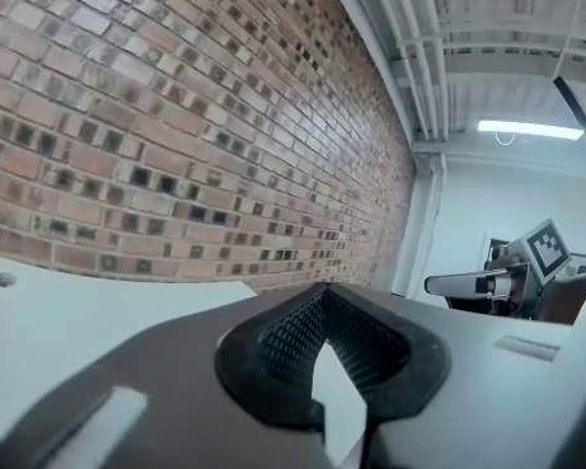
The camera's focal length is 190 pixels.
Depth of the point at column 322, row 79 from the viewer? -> 74.8 centimeters
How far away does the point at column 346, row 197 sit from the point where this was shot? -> 120.4 centimeters
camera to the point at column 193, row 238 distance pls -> 59.4 centimeters
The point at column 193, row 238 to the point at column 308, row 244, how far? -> 58.8 centimeters
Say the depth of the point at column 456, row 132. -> 190.2 centimeters
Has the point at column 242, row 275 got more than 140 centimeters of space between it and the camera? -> No
